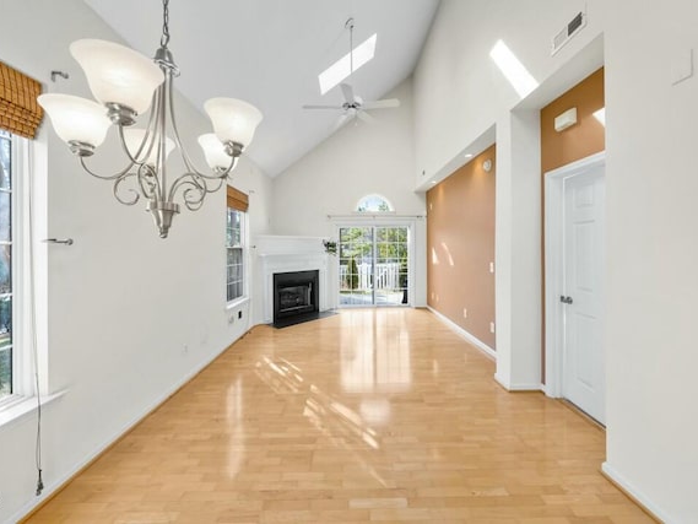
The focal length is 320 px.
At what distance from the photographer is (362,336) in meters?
4.91

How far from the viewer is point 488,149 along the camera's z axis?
403cm

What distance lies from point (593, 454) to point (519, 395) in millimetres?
827

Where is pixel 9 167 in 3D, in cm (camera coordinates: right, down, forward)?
(-176, -49, 165)

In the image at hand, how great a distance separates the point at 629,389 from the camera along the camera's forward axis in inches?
67.7

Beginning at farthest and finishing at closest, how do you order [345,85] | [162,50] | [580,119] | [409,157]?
[409,157]
[345,85]
[580,119]
[162,50]

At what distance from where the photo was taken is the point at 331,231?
7052mm

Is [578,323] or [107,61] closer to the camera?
[107,61]

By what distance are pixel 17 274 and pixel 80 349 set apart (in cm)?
54

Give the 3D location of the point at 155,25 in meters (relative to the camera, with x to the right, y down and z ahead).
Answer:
(-1.40, -1.71, 2.30)

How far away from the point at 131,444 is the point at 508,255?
3.36 m

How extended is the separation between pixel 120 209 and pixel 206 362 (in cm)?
206

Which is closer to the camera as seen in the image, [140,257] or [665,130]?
[665,130]

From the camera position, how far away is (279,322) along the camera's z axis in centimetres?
583

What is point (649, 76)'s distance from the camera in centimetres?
159

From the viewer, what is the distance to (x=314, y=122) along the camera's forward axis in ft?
18.2

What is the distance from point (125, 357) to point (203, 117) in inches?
104

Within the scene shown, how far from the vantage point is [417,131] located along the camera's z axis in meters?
6.59

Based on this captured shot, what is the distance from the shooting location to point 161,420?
8.27 feet

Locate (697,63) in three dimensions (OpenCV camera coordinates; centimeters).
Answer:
(151, -86, 139)

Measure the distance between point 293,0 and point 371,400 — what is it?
3724mm

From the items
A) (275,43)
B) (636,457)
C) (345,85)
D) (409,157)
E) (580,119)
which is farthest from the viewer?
(409,157)

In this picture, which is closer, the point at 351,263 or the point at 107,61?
the point at 107,61
